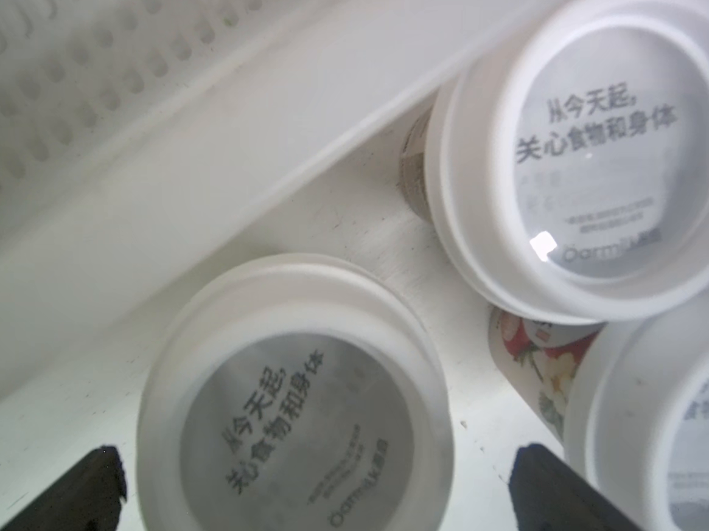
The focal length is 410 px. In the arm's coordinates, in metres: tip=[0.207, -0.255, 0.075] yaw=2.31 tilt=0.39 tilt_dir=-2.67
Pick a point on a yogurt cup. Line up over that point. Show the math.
Yogurt cup: at (296, 432)
Spot straight below the gripper: (319, 463)
Gap right in the image ≈ -0.005 m
Gap up in the image ≈ 0.008 m
Image right, in the arm's axes = (cos(yaw), sin(yaw)) = (cos(2.31), sin(2.31)) = (-0.674, 0.739)
Image up, in the arm's axes = (-sin(yaw), cos(yaw)) = (-0.739, -0.674)
Move = gap right × image right + gap up × image up = -0.005 × (-0.674, 0.739) + 0.008 × (-0.739, -0.674) = (-0.003, -0.009) m
Target = tip + move = (0.207, -0.255) + (-0.003, -0.009) = (0.204, -0.264) m
Distance to move = √((-0.003)² + (-0.009)²) = 0.009 m
Lined up already (within 0.02 m)? 0.009 < 0.02, so yes
